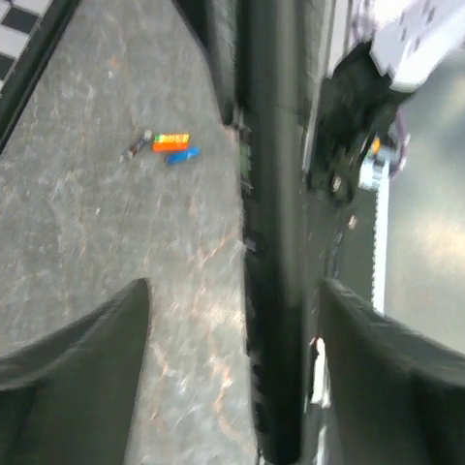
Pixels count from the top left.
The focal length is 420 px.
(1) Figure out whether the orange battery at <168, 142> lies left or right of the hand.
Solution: left
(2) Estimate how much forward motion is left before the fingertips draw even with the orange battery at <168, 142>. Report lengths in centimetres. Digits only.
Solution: 32.8
